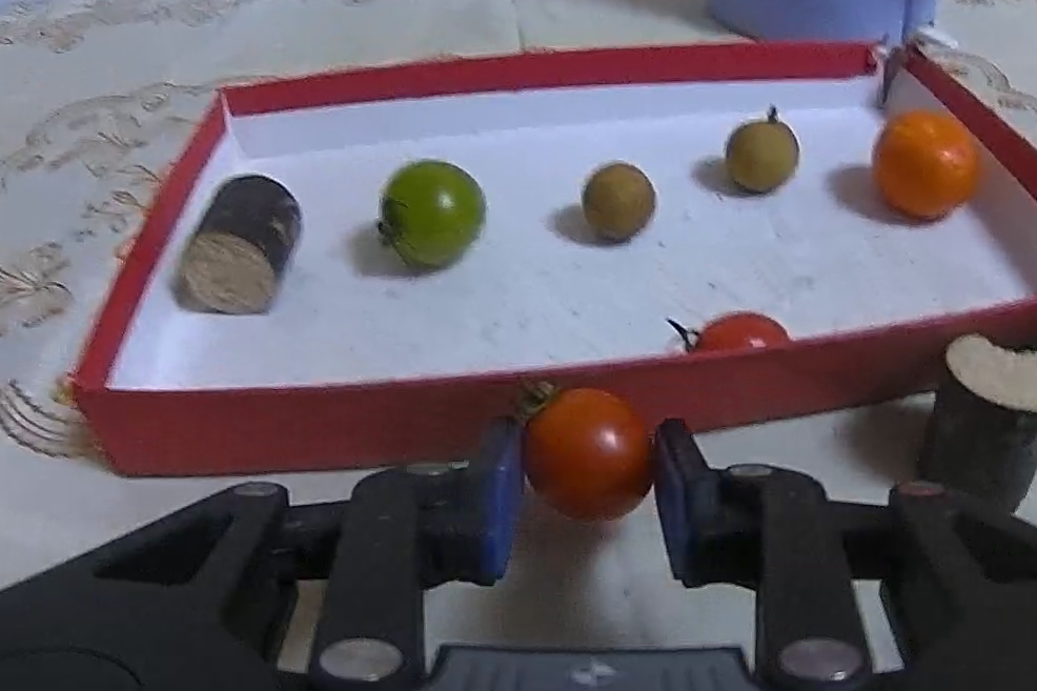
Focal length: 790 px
Does the green tomato @ 430,203 need to move down or up in the image so that it reaches the red cherry tomato @ 588,441? down
What 3D move in camera directions (left/right, up/down, forward/back) takes the red-walled tray @ 353,345 to the position of the red cherry tomato @ 588,441? (in m) Count right and down and forward as positive. [0.072, 0.005, -0.093]
Is the width of the green tomato @ 430,203 smaller than 0.01 m? Answer yes or no. no
